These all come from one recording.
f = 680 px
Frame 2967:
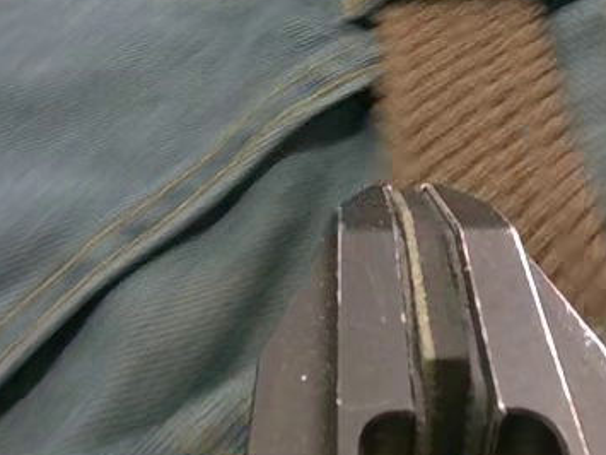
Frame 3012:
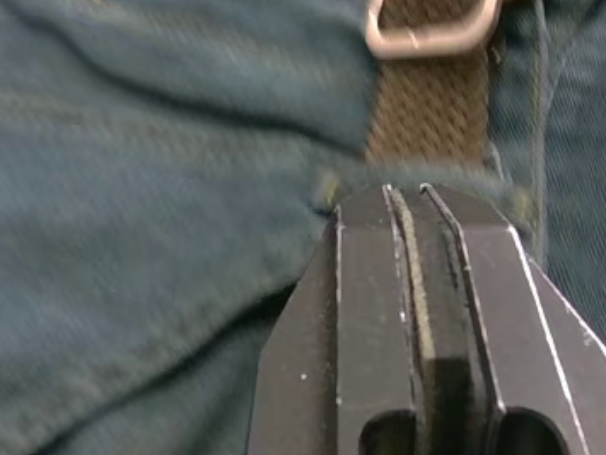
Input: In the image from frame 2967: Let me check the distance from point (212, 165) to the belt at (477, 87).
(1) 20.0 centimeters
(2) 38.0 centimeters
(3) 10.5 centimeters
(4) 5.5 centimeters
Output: (4)
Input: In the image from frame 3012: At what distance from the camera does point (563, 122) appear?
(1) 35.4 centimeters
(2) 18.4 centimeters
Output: (2)
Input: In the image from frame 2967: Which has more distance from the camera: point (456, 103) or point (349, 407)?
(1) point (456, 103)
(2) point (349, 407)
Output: (1)
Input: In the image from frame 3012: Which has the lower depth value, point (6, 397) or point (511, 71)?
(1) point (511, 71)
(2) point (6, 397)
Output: (2)
